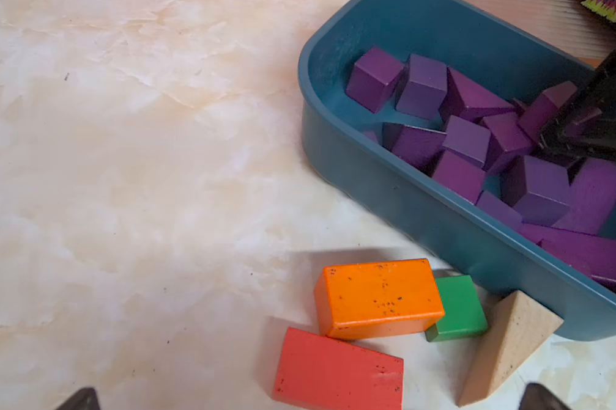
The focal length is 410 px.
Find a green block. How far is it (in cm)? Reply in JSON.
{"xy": [465, 323], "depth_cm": 21.7}
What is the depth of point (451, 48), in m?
0.303
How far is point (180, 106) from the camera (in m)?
0.289
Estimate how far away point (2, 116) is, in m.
0.262
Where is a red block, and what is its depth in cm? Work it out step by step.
Position in the image: (338, 379)
Edge pixels: (280, 362), (402, 396)
Span in the image = √((402 − 280)² + (396 − 362)²) = 127 px
Real span ≈ 5.9 cm
Depth = focal length × real span ÷ span in the image = 410 × 5.9 ÷ 127 = 19.0 cm
